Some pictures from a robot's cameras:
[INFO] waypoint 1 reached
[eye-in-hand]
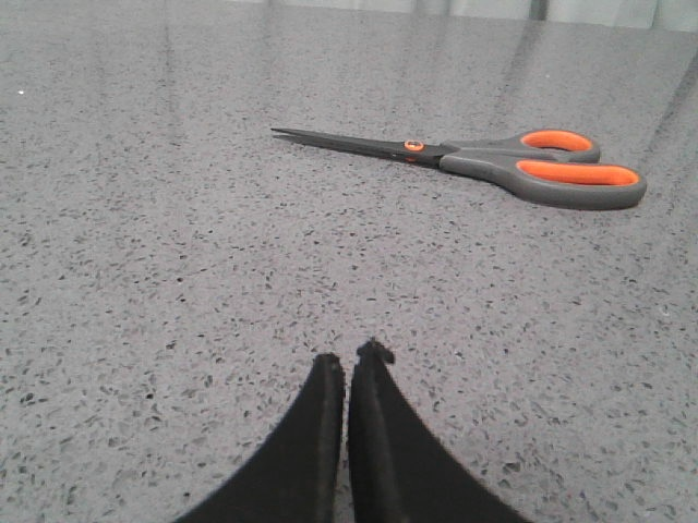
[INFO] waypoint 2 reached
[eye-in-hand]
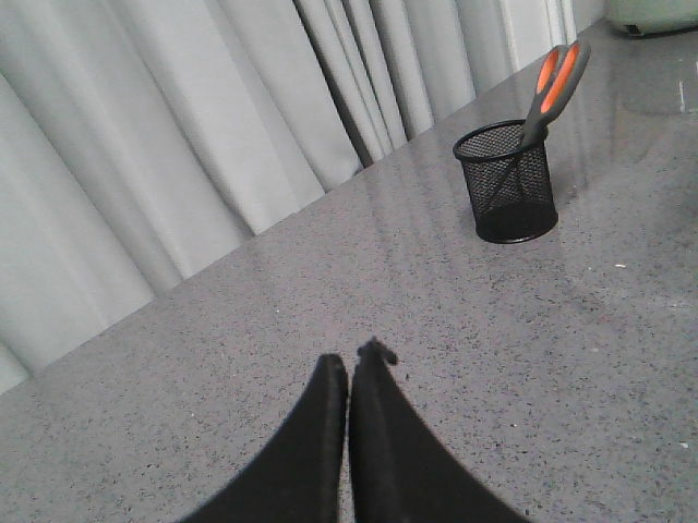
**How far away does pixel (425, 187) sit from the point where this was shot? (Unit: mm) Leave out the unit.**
713

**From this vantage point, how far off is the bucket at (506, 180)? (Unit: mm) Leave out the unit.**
509

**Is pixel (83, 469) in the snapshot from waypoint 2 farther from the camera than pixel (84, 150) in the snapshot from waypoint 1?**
yes

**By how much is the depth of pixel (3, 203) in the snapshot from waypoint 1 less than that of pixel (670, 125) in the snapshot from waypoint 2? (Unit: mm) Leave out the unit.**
417

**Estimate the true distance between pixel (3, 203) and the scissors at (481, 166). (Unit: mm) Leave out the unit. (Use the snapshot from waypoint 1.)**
224

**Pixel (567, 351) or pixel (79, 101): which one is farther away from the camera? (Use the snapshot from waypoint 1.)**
pixel (79, 101)

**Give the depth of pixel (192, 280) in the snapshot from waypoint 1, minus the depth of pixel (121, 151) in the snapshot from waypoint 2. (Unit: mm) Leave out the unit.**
-404

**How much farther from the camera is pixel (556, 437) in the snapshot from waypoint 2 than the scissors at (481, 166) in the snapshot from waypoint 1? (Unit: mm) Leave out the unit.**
51

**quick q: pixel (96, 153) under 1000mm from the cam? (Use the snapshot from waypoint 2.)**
yes

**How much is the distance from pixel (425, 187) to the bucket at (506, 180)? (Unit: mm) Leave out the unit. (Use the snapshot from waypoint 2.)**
209

